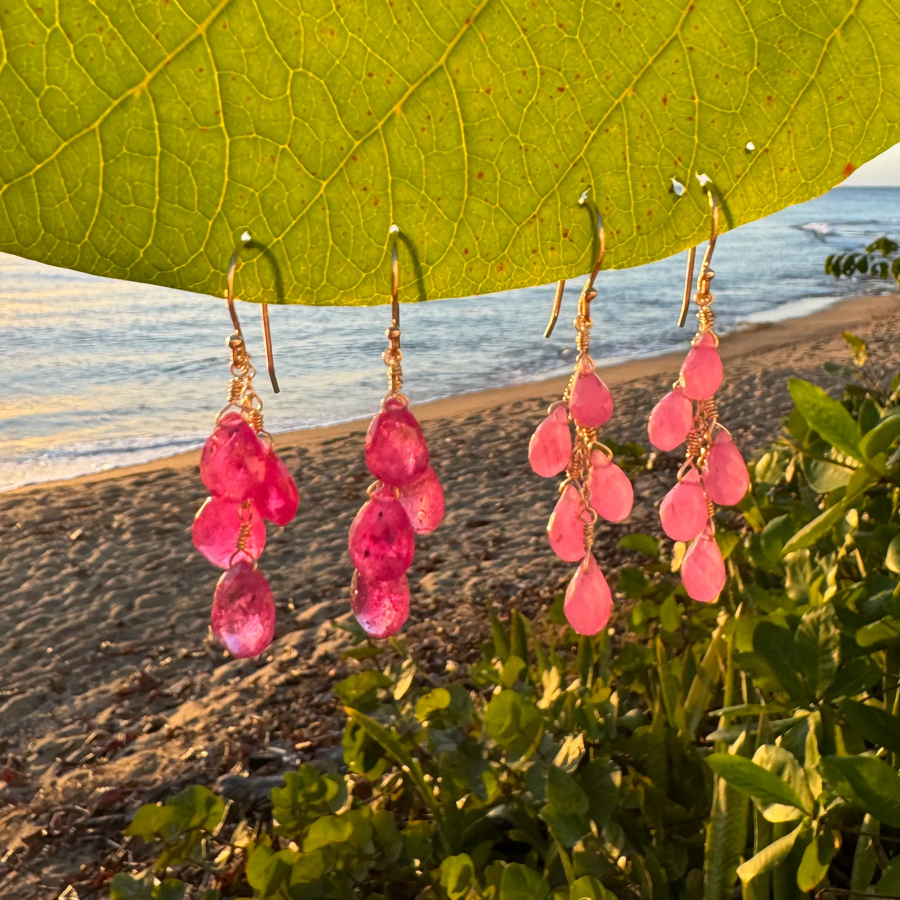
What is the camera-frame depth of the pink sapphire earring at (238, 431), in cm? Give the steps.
Opposite edges: (235, 254), (246, 657)
True span across the line of sight ≈ 5.0 cm
Span in pixels = √((246 − 235)² + (657 − 254)²) = 403 px
Focal length ≈ 1220 px
Distance = focal length × true span / span in pixels = 1220 × 5.0 / 403 = 15.1 cm
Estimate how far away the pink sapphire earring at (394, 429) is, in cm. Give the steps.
Opposite edges: (397, 247), (350, 596)
True span across the line of sight ≈ 4.2 cm
Span in pixels = √((397 − 350)² + (596 − 247)²) = 352 px
Distance = focal length × true span / span in pixels = 1220 × 4.2 / 352 = 14.6 cm
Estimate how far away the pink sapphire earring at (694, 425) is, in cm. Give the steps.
Opposite edges: (709, 192), (702, 601)
True span across the line of sight ≈ 6.1 cm
Span in pixels = √((709 − 702)² + (601 − 192)²) = 409 px
Distance = focal length × true span / span in pixels = 1220 × 6.1 / 409 = 18.2 cm
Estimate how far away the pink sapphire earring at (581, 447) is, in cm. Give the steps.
Opposite edges: (586, 191), (595, 632)
True span across the line of sight ≈ 6.4 cm
Span in pixels = √((595 − 586)² + (632 − 191)²) = 441 px
Distance = focal length × true span / span in pixels = 1220 × 6.4 / 441 = 17.7 cm
